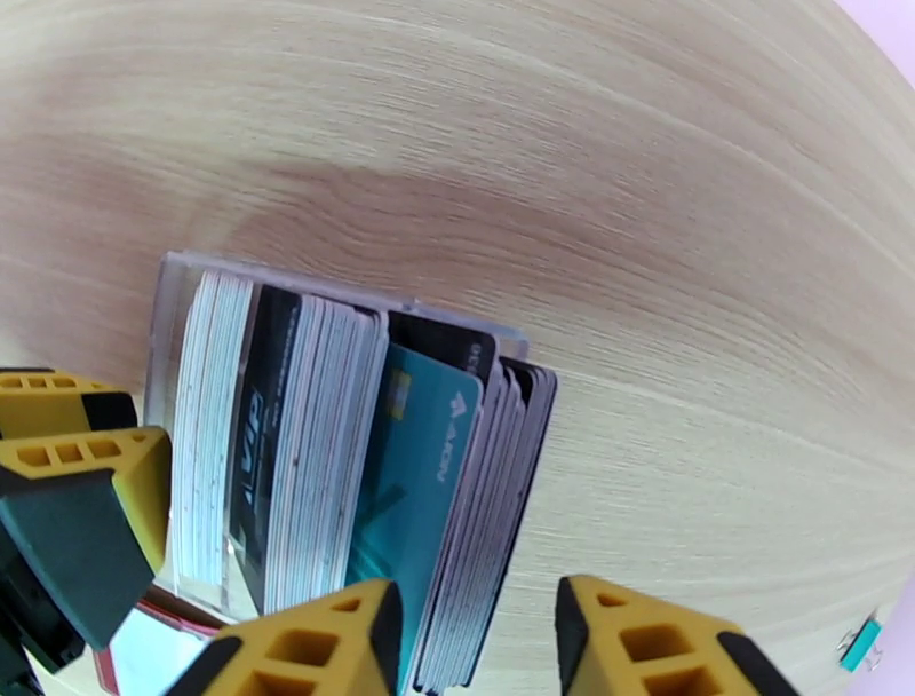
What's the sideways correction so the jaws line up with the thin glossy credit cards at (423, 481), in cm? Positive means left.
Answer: 1.2
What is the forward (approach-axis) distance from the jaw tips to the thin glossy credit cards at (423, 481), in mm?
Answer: 17
